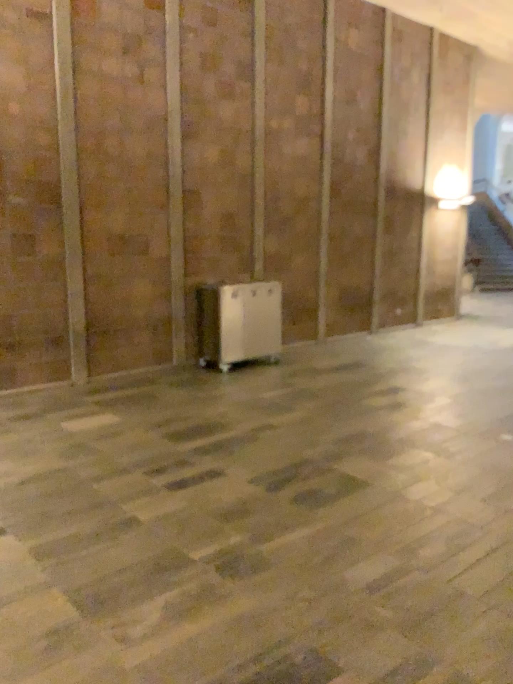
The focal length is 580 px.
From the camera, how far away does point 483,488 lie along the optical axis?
3.60 metres

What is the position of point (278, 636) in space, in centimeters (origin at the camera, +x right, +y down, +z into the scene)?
(8, 116, 226)

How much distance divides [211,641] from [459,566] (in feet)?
4.17

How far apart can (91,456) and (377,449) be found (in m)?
2.06

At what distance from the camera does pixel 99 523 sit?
3.13 metres

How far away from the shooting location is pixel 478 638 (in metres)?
2.27

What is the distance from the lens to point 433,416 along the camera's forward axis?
16.1 feet

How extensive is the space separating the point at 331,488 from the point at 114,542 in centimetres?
135

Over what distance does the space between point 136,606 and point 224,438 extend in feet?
6.81

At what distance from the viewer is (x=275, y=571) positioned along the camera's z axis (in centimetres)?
269

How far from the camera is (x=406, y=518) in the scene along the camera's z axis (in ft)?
10.6

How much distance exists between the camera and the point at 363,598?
2510 mm

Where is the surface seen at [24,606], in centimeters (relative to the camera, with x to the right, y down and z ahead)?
(-99, 113, 243)

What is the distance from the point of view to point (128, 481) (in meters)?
3.67

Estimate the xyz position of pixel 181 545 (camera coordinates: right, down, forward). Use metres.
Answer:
(-0.38, 1.04, 2.92)

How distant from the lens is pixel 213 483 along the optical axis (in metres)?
3.65
